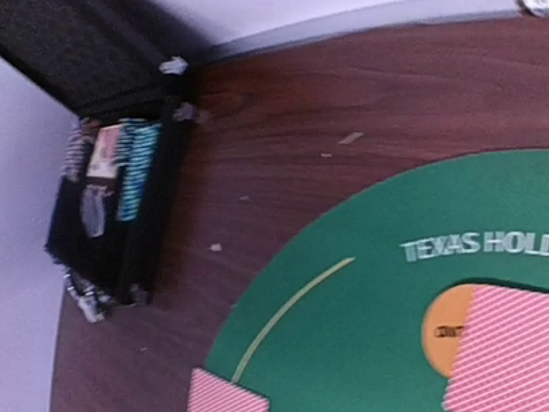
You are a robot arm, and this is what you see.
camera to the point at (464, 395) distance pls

18.6 cm

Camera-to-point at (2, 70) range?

58.4 cm

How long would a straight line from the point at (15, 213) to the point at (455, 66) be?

61.8 cm

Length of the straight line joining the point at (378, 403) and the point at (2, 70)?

66.3 cm

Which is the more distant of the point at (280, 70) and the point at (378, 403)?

the point at (280, 70)

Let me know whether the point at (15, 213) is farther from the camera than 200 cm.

no

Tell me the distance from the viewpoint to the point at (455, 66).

25.2 cm

